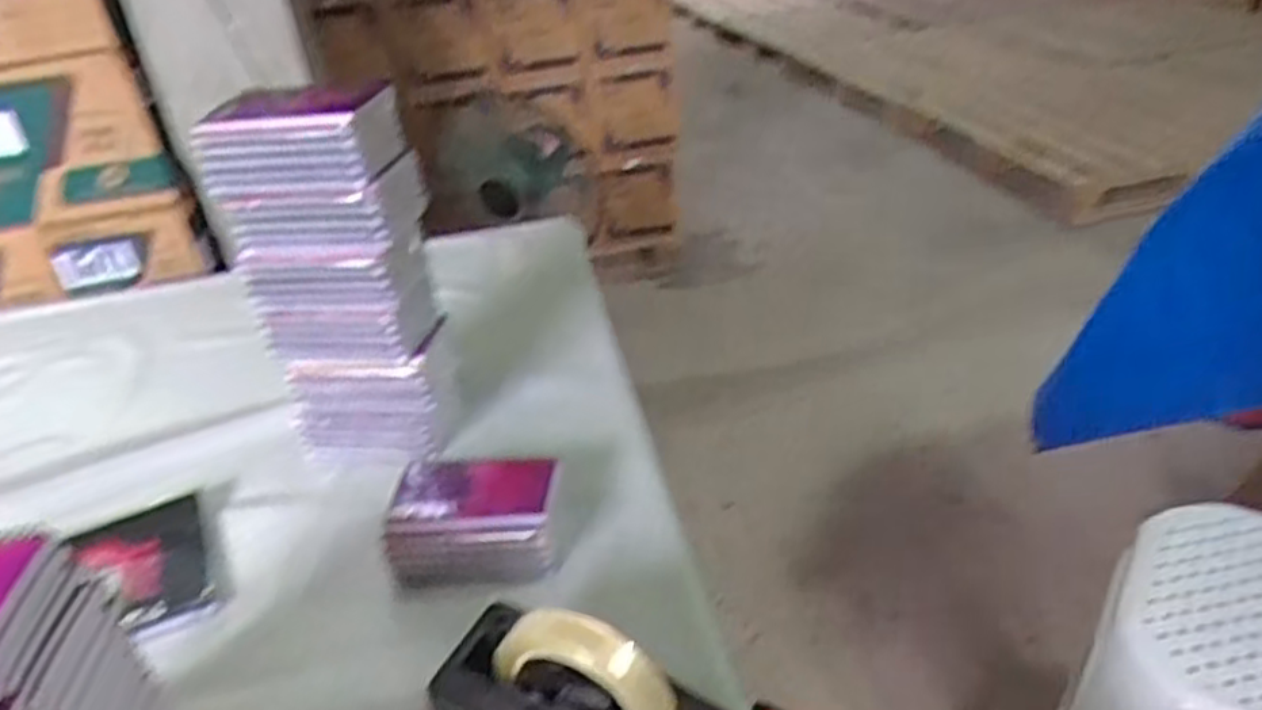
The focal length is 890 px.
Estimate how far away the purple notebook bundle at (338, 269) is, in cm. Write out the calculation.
Opposite edges: (280, 88), (408, 458)
Real size ~ 34.6 cm
Size in pixels = sqrt((408 - 280)**2 + (458 - 88)**2) = 392 px
Distance from the camera = focal length * real size / size in pixels = 890 * 34.6 / 392 = 78.6 cm
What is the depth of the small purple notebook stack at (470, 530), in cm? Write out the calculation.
Opposite edges: (383, 522), (550, 522)
Real size ~ 13.3 cm
Size in pixels = 550 - 383 = 167 px
Distance from the camera = focal length * real size / size in pixels = 890 * 13.3 / 167 = 70.9 cm
